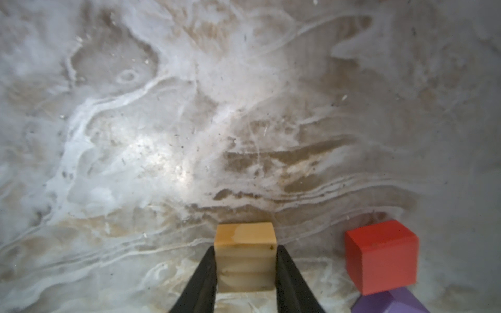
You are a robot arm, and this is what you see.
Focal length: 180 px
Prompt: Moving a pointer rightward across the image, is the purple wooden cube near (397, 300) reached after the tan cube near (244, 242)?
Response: Yes

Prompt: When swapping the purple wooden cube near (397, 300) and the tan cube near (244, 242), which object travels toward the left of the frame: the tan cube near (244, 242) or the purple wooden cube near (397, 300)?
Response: The purple wooden cube

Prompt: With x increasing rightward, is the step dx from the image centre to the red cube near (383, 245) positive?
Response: Yes

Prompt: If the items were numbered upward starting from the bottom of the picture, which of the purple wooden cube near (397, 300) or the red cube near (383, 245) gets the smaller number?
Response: The purple wooden cube

